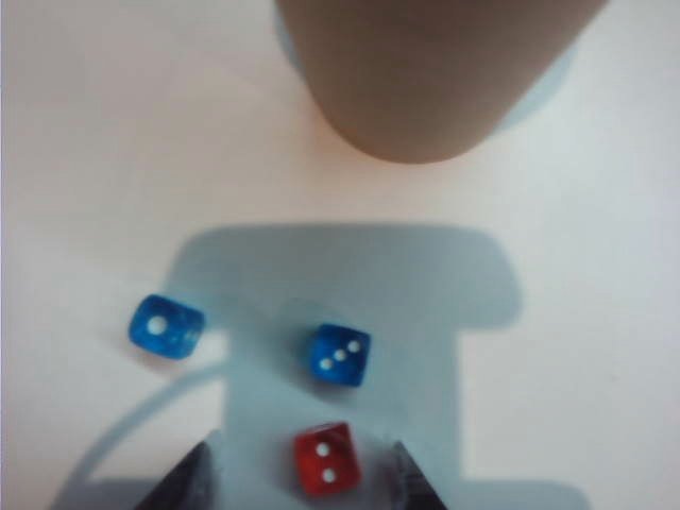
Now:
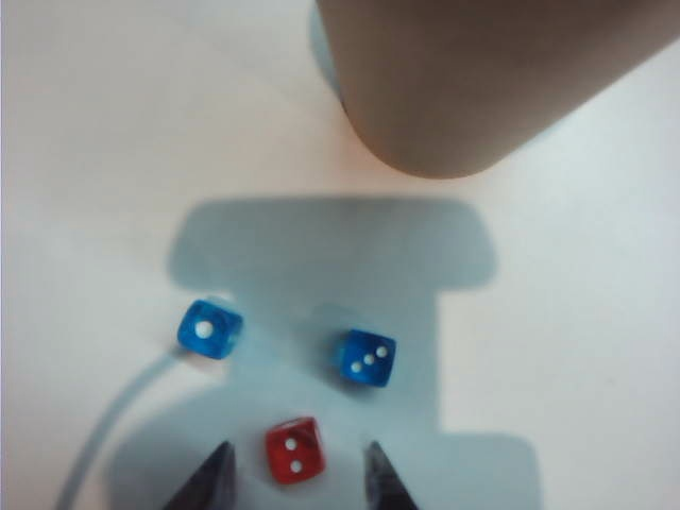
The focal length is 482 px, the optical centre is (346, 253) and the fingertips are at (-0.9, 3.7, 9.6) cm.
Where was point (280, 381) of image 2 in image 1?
[244, 381]
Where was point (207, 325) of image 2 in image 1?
[161, 321]
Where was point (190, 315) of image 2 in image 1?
[142, 310]
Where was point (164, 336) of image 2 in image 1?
[114, 334]
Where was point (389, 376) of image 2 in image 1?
[364, 374]
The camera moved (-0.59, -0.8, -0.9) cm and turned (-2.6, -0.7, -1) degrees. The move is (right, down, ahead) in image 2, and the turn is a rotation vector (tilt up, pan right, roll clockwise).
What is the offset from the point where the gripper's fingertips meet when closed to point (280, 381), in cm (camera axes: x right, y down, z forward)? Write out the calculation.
In image 1: (244, 381)
Lens distortion: small
With the camera's turn undone = (244, 381) rotated by (2.6, 0.7, 1) degrees = (249, 356)
Disparity in x = 249 - 280 = -31 px
Pixels from centre = 249 - 346 = -97 px
Depth = (focal length × move right - pixels from centre × move ahead) / disparity = (482 × (-0.59) - (-97) × (-0.9)) / (-31) = (-284.38 - 87.3) / (-31) = -371.68 / (-31) = 12.0 cm
Right of the camera = (x - centre x) × depth / focal length = (280 - 346) × 12.0 / 482 = -1.6 cm
Down from the camera = (y - centre y) × depth / focal length = (381 - 253) × 12.0 / 482 = 3.2 cm
Offset = (right, down, depth) - fingertips = (-1.6, 3.2, 12.0) - (-0.9, 3.7, 9.6) = (-0.7, -0.5, 2.4) cm
Is that point where the fingertips would close? no
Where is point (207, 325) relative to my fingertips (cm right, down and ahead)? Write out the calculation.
In image 1: (161, 321)
Lens distortion: small
With the camera's turn undone = (161, 321) rotated by (2.6, 0.7, 1) degrees = (168, 295)
Disparity in x = 168 - 207 = -39 px
Pixels from centre = 168 - 346 = -178 px
Depth = (focal length × move right - pixels from centre × move ahead) / disparity = (482 × (-0.59) - (-178) × (-0.9)) / (-39) = (-284.38 - 160.2) / (-39) = -444.58 / (-39) = 11.4 cm
Right of the camera = (x - centre x) × depth / focal length = (207 - 346) × 11.4 / 482 = -3.3 cm
Down from the camera = (y - centre y) × depth / focal length = (325 - 253) × 11.4 / 482 = 1.7 cm
Offset = (right, down, depth) - fingertips = (-3.3, 1.7, 11.4) - (-0.9, 3.7, 9.6) = (-2.4, -2.0, 1.8) cm
Is that point where the fingertips would close? no
